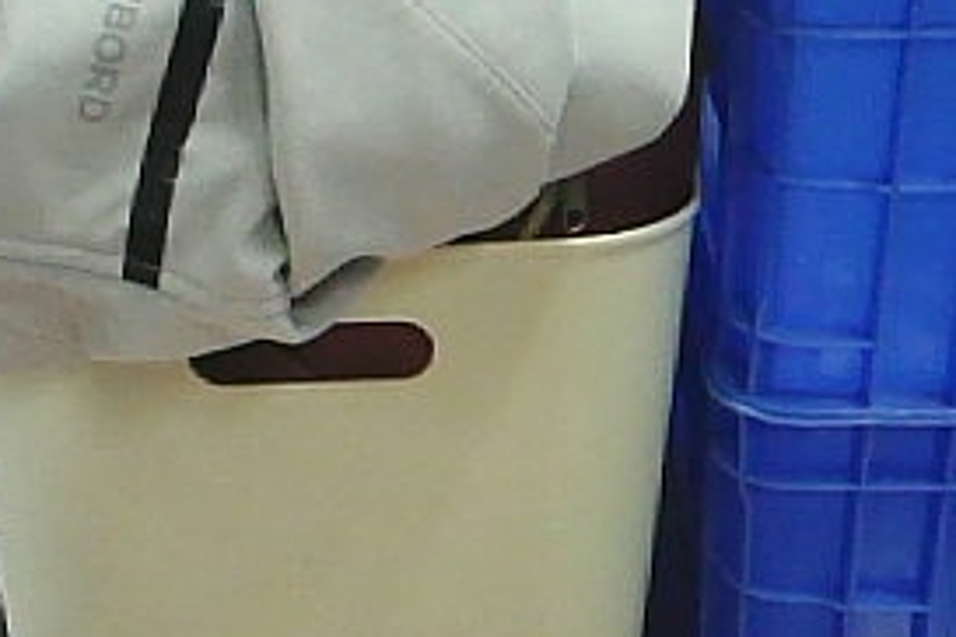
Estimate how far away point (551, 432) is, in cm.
56.5
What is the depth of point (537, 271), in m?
0.539
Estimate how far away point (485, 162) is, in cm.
45.3
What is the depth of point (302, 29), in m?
0.414
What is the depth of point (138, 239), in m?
0.430
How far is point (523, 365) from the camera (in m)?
0.554
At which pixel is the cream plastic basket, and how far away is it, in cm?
(463, 558), 58.6 cm
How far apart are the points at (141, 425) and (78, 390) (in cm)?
2.3
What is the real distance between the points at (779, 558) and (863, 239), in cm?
12.4
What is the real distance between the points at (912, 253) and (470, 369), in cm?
14.7
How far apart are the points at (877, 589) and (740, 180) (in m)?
0.155
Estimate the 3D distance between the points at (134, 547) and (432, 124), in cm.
21.0
